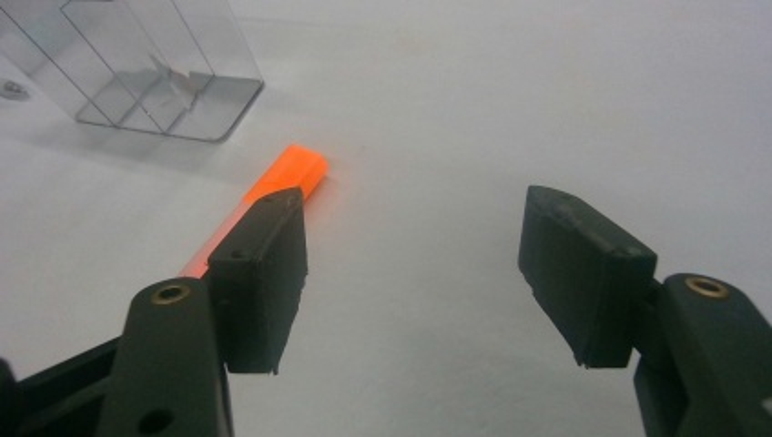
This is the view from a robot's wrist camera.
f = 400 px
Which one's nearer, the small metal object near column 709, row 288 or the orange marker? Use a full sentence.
Between the small metal object near column 709, row 288 and the orange marker, the one more in the foreground is the small metal object.

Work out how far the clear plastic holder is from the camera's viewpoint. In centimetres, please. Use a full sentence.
Judging by eye, the clear plastic holder is 19.4 cm from the camera.

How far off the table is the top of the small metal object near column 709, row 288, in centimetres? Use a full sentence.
The top of the small metal object near column 709, row 288 is 7.4 cm above the table.

